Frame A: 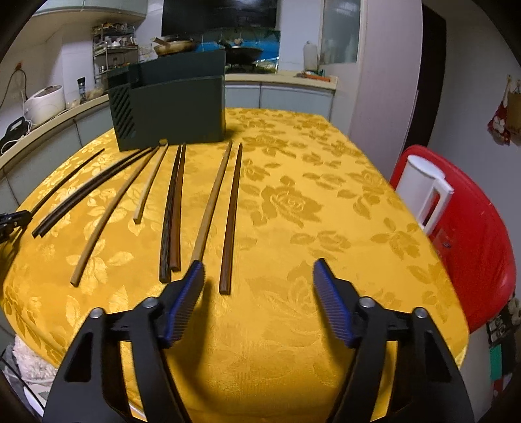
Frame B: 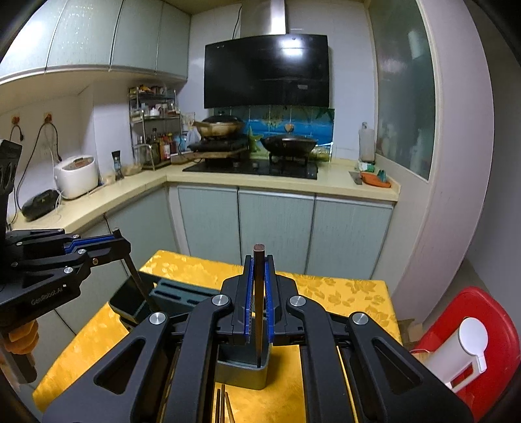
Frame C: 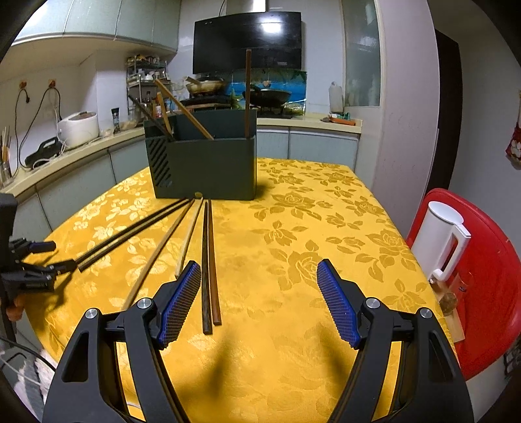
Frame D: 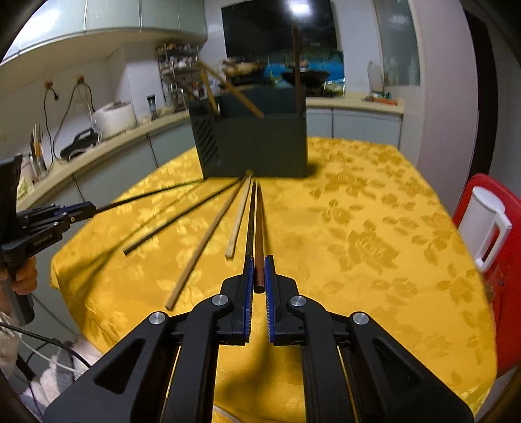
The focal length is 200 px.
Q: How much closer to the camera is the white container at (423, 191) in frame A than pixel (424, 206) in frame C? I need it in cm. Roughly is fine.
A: 15 cm
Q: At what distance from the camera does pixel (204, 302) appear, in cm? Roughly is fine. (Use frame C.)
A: 17 cm
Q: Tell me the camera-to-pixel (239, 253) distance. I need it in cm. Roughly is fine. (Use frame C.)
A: 24 cm
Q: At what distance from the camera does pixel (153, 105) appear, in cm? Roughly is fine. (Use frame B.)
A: 112 cm
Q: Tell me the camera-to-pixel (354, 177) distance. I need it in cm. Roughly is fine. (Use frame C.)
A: 50 cm
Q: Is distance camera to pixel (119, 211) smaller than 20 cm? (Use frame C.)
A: no
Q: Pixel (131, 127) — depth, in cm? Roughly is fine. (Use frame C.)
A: 112 cm
